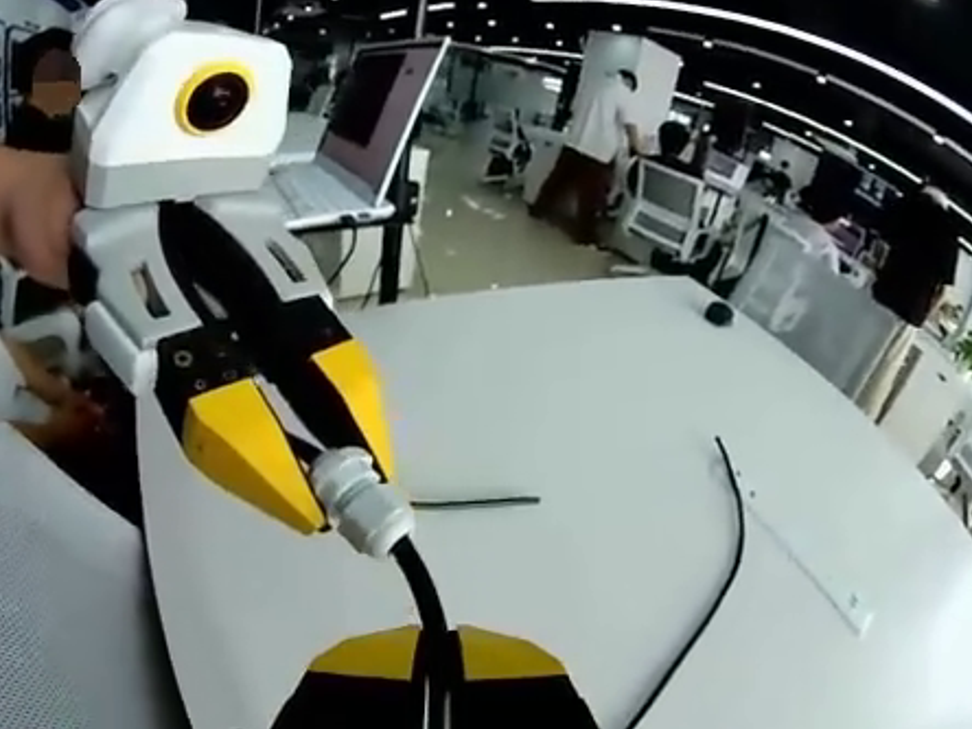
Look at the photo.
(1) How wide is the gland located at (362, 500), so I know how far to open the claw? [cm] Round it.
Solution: I'd estimate 2 cm.
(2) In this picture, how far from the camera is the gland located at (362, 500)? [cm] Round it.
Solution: About 12 cm from the camera.
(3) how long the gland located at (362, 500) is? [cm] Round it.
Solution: I'd guess 3 cm.
